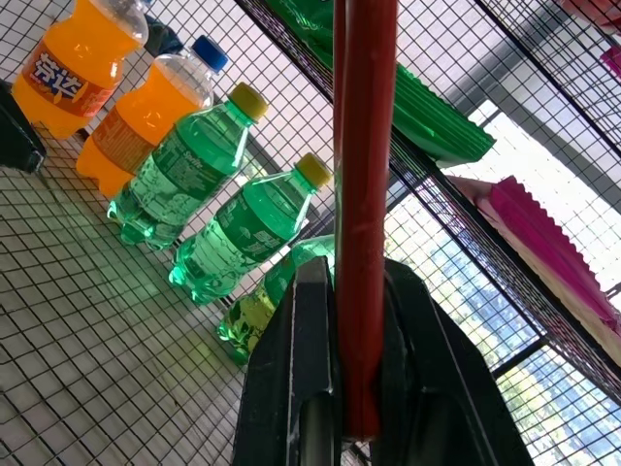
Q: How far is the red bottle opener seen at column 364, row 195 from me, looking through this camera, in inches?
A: 2.3 inches
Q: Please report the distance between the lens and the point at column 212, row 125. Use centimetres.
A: 28.3 centimetres
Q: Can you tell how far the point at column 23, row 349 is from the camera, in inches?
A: 7.3 inches
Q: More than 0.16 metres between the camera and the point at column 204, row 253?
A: Yep
